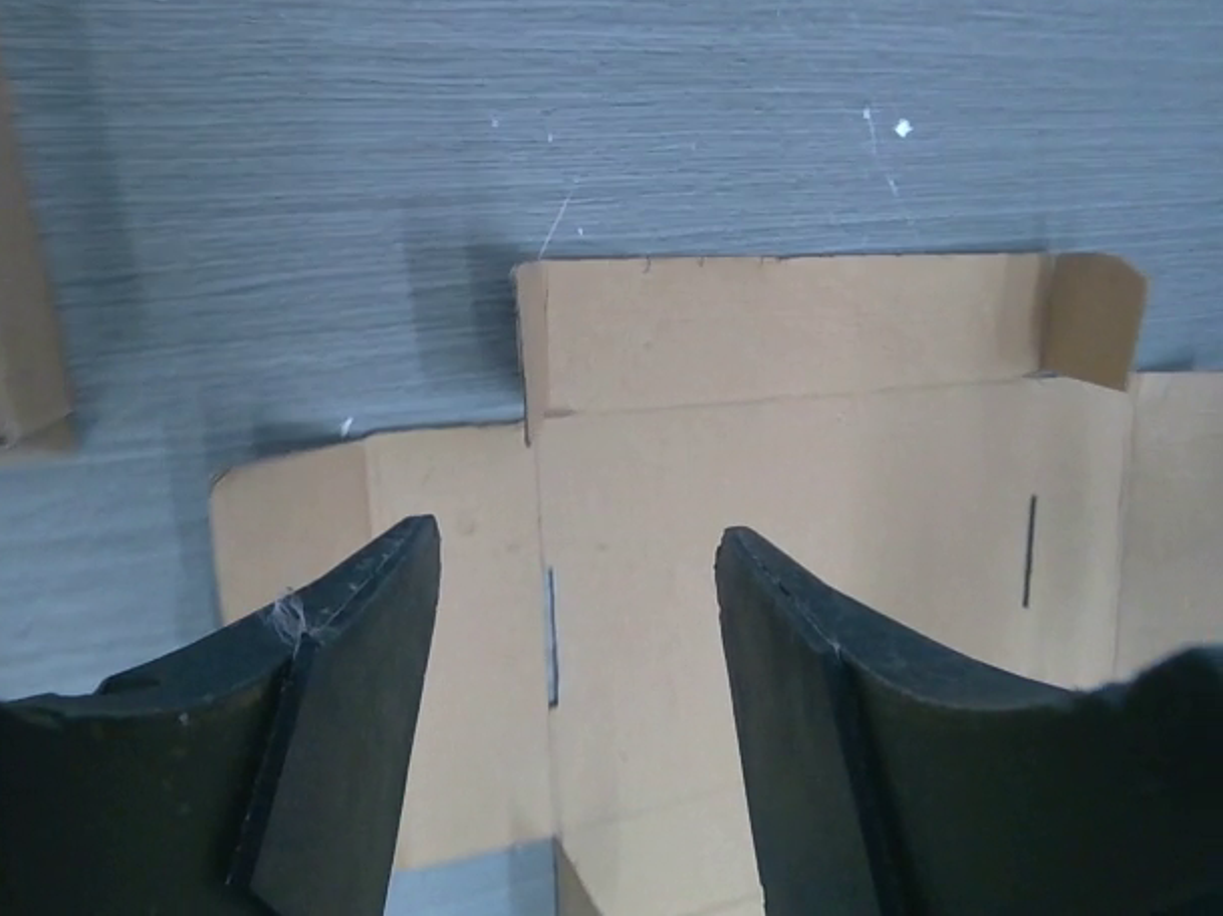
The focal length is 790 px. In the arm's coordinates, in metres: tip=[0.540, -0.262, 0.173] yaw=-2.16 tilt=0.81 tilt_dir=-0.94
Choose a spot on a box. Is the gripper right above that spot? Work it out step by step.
Box: pixel (3, 378)
Going straight down, the gripper lands at: (433, 430)
Error right in the image ≈ -0.116 m
Error up in the image ≈ 0.024 m
Image right, in the arm's axes = (cos(yaw), sin(yaw)) = (cos(-2.16), sin(-2.16)) = (-0.556, -0.831)
Image up, in the arm's axes = (-sin(yaw), cos(yaw)) = (0.831, -0.556)
Move = error right × image right + error up × image up = -0.116 × (-0.556, -0.831) + 0.024 × (0.831, -0.556) = (0.084, 0.083) m
Goal = tip + move = (0.540, -0.262) + (0.084, 0.083) = (0.624, -0.179) m
Length of the move = √(0.084² + 0.083²) = 0.118 m
Lined up (within 0.02 m)? 0.118 ≥ 0.02, so no
